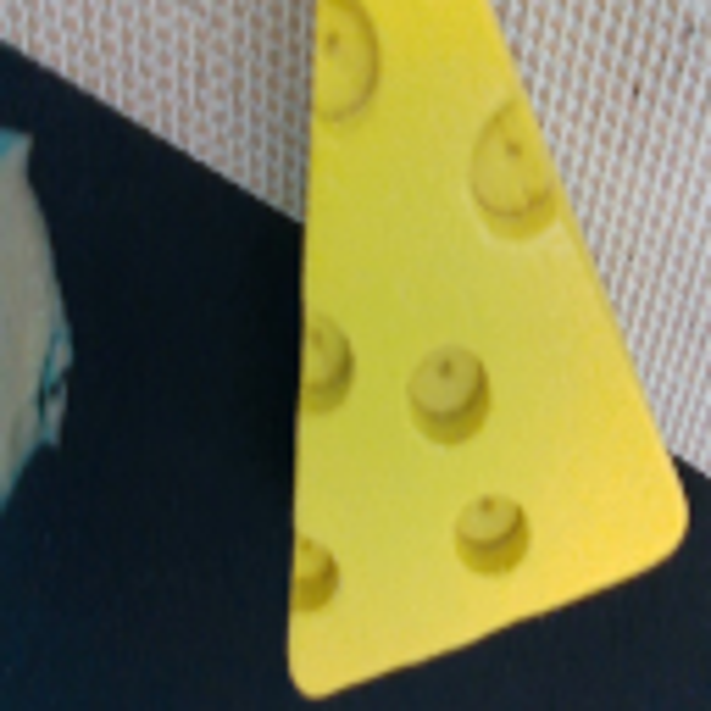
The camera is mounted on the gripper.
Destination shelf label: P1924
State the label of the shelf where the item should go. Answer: P1924
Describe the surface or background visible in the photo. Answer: The background is a dark, nearly black surface next to a pale area with a woven-looking texture.
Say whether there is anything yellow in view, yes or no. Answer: Yes, there is.
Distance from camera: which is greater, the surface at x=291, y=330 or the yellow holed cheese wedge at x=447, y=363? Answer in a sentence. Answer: I think the surface at x=291, y=330.
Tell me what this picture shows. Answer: A yellow, tapered piece with round holes like Swiss cheese lies across a dark surface and a pale textured one, with part of a whitish, blue-edged object at the left edge.
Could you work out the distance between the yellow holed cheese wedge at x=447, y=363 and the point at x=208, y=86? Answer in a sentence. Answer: They're about 4 cm apart.
